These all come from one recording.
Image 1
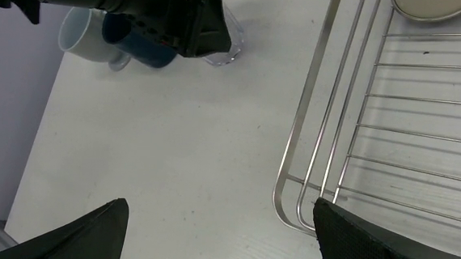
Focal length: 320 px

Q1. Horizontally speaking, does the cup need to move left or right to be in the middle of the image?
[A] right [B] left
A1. A

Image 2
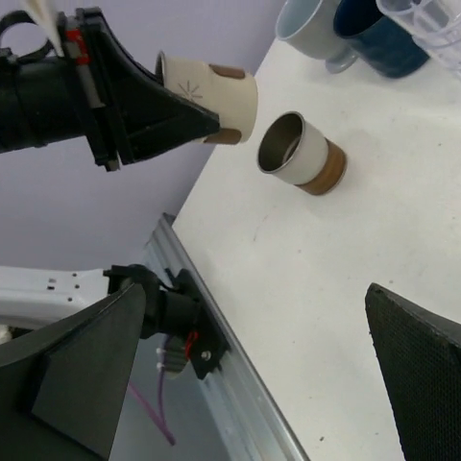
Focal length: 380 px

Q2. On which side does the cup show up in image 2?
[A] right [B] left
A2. A

